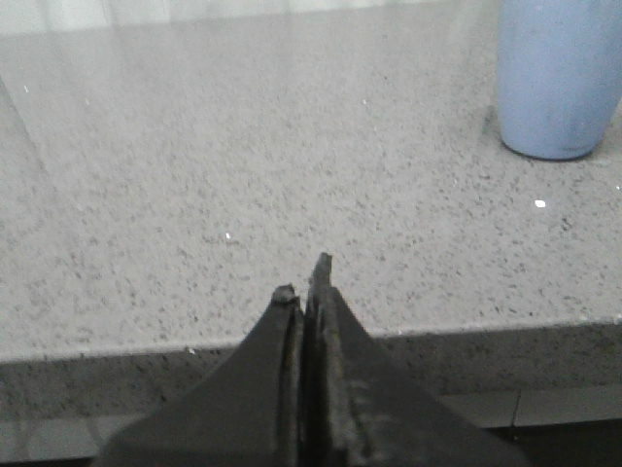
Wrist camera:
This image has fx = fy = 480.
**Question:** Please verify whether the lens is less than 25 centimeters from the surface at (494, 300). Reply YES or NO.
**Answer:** YES.

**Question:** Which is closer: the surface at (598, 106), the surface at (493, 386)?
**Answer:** The surface at (493, 386).

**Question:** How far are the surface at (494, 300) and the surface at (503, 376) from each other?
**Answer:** 3 centimeters.

